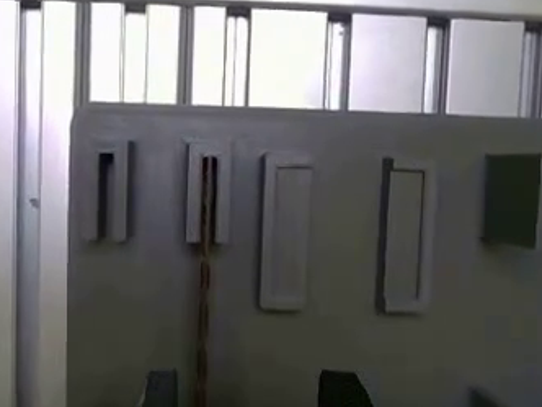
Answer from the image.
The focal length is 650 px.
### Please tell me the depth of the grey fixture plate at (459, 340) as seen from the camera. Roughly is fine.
About 10 inches from the camera.

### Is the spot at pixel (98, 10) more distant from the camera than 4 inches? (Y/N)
Y

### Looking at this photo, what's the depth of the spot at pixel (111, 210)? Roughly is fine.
The camera is 9 inches from the spot at pixel (111, 210).

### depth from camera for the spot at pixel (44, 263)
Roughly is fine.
Approximately 10 inches.

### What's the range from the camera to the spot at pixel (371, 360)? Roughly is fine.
It's 10 inches away.

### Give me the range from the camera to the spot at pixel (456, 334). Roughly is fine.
I'd estimate 10 inches.

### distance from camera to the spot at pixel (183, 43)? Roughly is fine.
Maybe 10 inches.

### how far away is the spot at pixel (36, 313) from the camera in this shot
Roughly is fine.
About 10 inches.

